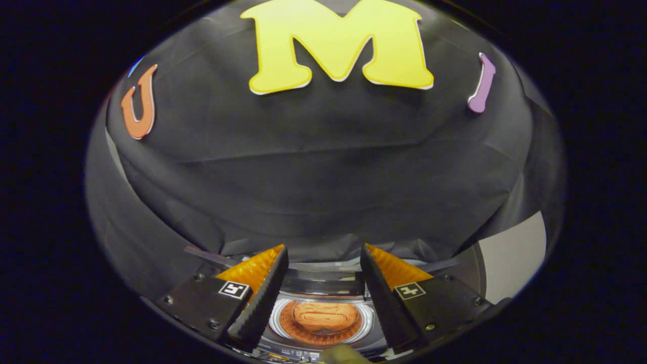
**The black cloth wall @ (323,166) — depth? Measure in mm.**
421 mm

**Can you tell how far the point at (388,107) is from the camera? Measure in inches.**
11.3 in

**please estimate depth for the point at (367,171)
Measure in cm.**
44.7 cm

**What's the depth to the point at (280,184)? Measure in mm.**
470 mm

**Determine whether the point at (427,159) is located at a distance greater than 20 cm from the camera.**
Yes

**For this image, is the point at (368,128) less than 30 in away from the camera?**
Yes

